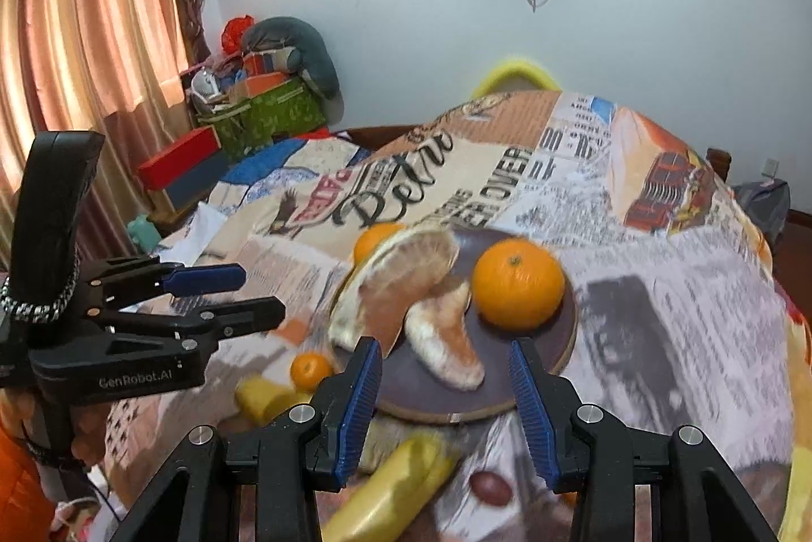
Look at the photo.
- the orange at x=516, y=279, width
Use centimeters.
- around 7 centimeters
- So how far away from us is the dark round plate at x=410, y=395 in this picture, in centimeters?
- around 22 centimeters
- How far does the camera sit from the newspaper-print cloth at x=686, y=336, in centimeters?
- around 23 centimeters
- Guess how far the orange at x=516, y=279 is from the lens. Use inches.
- around 9 inches
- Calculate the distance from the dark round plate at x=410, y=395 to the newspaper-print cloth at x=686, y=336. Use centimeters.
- around 22 centimeters
